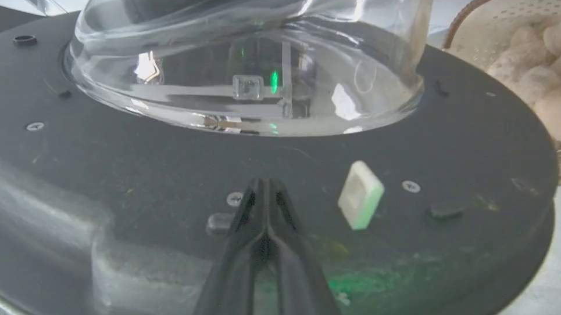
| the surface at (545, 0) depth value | 38.0 cm |
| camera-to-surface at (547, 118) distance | 37.2 cm |
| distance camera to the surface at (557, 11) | 39.0 cm |
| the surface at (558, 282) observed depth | 44.8 cm |
